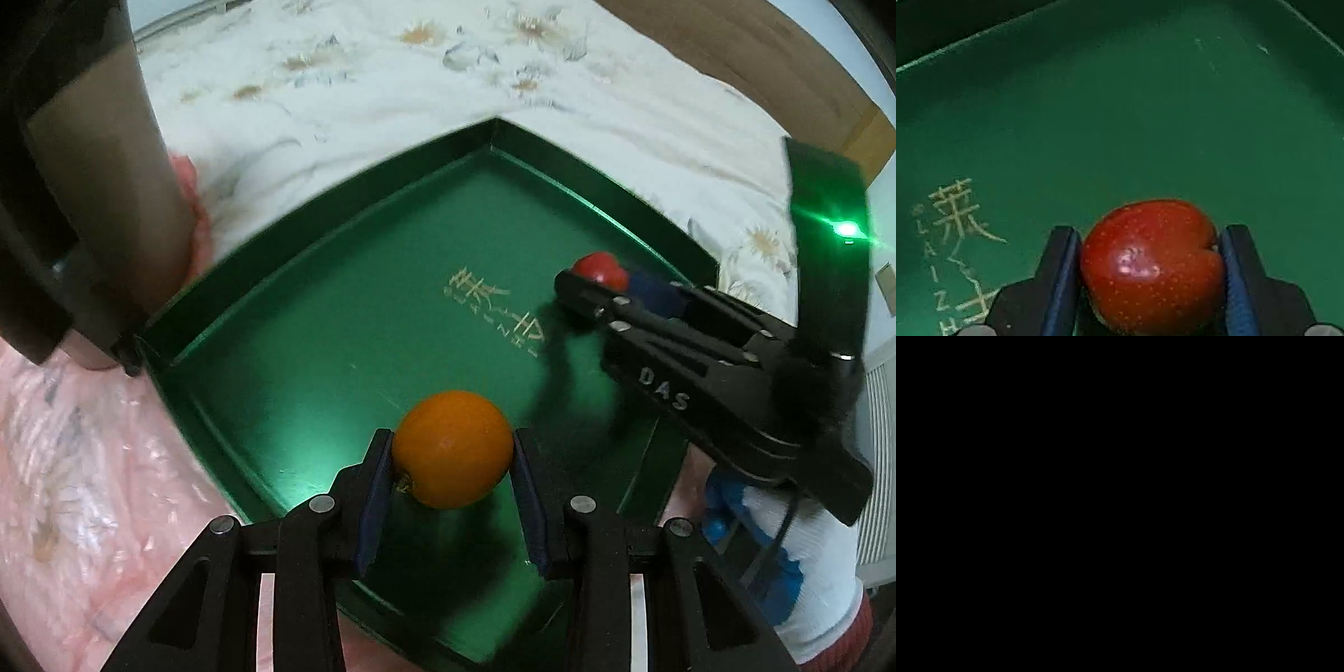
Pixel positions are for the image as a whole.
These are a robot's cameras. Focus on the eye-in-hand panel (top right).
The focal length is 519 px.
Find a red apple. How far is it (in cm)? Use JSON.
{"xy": [1152, 269], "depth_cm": 9.8}
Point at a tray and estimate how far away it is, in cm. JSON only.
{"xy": [1331, 130], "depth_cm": 15.7}
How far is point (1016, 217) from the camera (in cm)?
14.8
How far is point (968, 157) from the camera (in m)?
0.165
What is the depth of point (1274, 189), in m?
0.145
